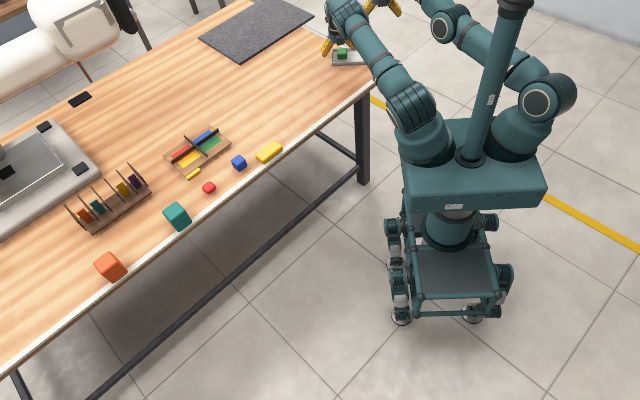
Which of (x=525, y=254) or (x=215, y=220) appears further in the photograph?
(x=215, y=220)

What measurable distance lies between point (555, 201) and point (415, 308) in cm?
116.4

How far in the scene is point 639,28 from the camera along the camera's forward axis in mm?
2779

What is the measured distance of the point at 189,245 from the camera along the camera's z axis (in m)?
2.280

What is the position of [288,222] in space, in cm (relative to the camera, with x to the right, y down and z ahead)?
(-17.3, 12.4, 230.3)

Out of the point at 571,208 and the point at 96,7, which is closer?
the point at 96,7

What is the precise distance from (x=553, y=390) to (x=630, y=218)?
1.006 m

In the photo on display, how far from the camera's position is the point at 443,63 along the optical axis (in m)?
2.947

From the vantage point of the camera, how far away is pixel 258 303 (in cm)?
204.7

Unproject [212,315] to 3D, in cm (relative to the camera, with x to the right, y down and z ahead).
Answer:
(-52.2, 56.0, 203.5)

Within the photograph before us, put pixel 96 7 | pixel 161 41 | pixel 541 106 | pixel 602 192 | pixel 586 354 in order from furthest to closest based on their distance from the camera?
1. pixel 161 41
2. pixel 602 192
3. pixel 586 354
4. pixel 96 7
5. pixel 541 106

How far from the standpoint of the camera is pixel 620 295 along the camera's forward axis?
1900mm

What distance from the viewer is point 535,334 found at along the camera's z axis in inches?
72.37

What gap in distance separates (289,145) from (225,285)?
767mm

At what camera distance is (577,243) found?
2.066m

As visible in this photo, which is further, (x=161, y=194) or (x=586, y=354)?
(x=586, y=354)

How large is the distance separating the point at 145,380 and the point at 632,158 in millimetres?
2760

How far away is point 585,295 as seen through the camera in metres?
1.915

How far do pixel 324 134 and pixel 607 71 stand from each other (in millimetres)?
1938

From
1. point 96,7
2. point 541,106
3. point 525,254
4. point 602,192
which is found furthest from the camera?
point 602,192

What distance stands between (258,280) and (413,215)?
88.8cm

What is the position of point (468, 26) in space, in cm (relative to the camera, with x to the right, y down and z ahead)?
(42.4, -49.5, 119.7)

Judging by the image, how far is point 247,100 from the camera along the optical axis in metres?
1.753
